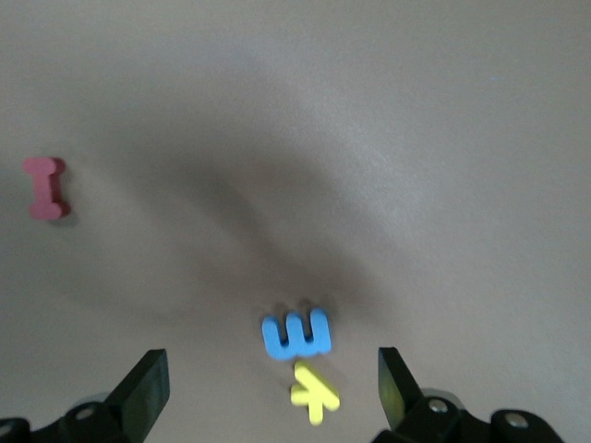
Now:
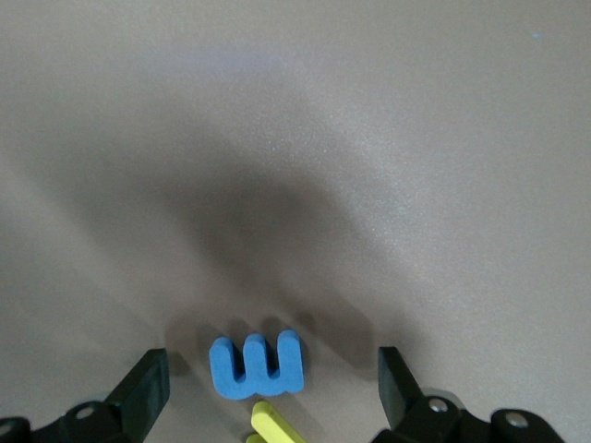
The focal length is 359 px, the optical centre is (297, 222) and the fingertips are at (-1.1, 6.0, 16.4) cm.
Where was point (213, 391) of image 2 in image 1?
[266, 355]
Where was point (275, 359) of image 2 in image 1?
[309, 329]
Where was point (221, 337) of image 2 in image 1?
[268, 316]
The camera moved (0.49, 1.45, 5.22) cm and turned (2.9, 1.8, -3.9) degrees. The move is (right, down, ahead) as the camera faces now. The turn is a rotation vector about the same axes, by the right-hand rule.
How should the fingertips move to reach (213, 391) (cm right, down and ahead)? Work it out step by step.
Match in image 1: (266, 355)
Lens distortion: small
With the camera's turn undone = (266, 355) rotated by (-2.9, -1.8, 3.9) degrees = (244, 374)
Parallax in x = 244 - 213 = 31 px
Pixels from centre = 244 - 297 = -53 px
Depth = (focal length * move right - pixels from centre * move ahead) / parallax = (359 * 0.49 - (-53) * 5.22) / 31 = (175.91 - (-276.66)) / 31 = 452.57 / 31 = 14.6 cm
Right of the camera = (x - centre x) * depth / focal length = (213 - 297) * 14.6 / 359 = -3.4 cm
Down from the camera = (y - centre y) * depth / focal length = (391 - 222) * 14.6 / 359 = 6.9 cm
Offset = (right, down, depth) - fingertips = (-3.4, 6.9, 14.6) - (-1.1, 6.0, 16.4) = (-2.3, 0.9, -1.8) cm
Would closing now pinch that exact spot? maybe
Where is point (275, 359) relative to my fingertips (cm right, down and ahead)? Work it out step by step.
Match in image 1: (309, 329)
Lens distortion: small
With the camera's turn undone = (309, 329) rotated by (-2.9, -1.8, 3.9) degrees = (290, 349)
Parallax in x = 290 - 275 = 15 px
Pixels from centre = 290 - 297 = -7 px
Depth = (focal length * move right - pixels from centre * move ahead) / parallax = (359 * 0.49 - (-7) * 5.22) / 15 = (175.91 - (-36.54)) / 15 = 212.45 / 15 = 14.2 cm
Right of the camera = (x - centre x) * depth / focal length = (275 - 297) * 14.2 / 359 = -0.9 cm
Down from the camera = (y - centre y) * depth / focal length = (359 - 222) * 14.2 / 359 = 5.4 cm
Offset = (right, down, depth) - fingertips = (-0.9, 5.4, 14.2) - (-1.1, 6.0, 16.4) = (0.2, -0.6, -2.2) cm
Would closing now pinch that exact spot? yes
